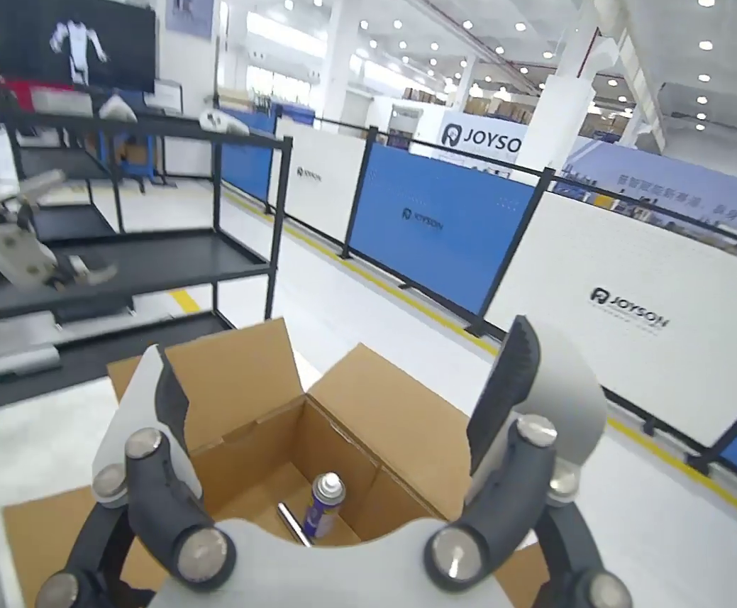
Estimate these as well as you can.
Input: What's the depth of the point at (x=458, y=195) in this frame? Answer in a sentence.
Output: The point at (x=458, y=195) sits about 254.0 cm away.
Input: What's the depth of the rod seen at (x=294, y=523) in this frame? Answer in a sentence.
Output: The rod seen at (x=294, y=523) sits about 46.2 cm away.
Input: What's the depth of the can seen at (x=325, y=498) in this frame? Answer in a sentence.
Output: The can seen at (x=325, y=498) sits about 41.3 cm away.
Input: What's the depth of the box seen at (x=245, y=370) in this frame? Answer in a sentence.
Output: The box seen at (x=245, y=370) sits about 42.5 cm away.
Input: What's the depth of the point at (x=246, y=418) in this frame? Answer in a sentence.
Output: The point at (x=246, y=418) sits about 41.7 cm away.
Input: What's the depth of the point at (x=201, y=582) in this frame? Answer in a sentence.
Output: The point at (x=201, y=582) sits about 5.1 cm away.
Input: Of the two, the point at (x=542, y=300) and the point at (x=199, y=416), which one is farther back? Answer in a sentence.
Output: The point at (x=542, y=300) is further.
